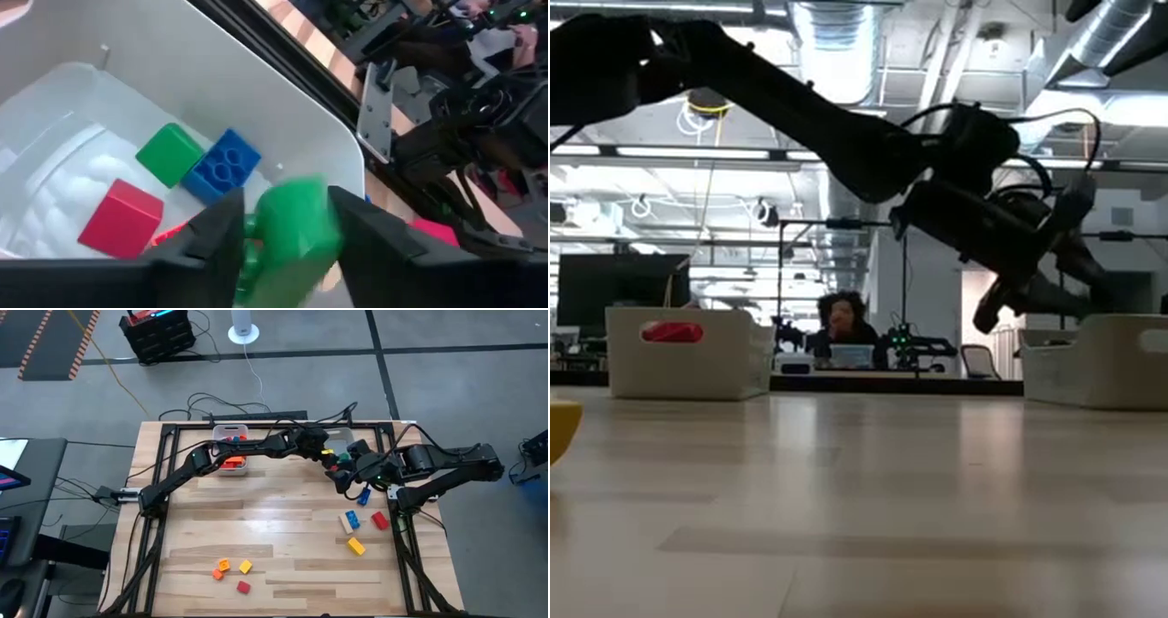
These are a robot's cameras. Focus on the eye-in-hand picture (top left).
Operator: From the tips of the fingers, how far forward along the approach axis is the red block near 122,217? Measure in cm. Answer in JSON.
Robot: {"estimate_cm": 3.2}
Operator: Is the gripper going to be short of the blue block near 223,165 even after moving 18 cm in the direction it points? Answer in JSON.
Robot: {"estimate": false}
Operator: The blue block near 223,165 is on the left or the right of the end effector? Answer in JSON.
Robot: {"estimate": "left"}
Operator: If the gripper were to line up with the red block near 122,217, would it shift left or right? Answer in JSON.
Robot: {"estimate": "left"}
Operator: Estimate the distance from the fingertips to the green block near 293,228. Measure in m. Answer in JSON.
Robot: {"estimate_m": 0.019}
